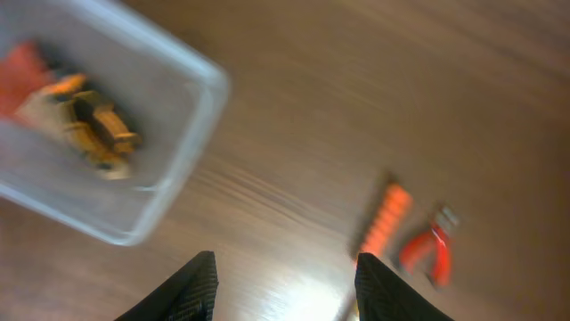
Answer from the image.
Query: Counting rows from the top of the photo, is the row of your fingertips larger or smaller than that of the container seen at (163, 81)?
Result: Larger.
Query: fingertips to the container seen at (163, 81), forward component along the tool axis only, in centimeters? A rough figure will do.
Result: About 28 centimeters.
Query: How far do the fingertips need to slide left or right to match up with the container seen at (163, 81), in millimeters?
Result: 145 millimeters to the left.
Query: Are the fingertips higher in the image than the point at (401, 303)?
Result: Yes.
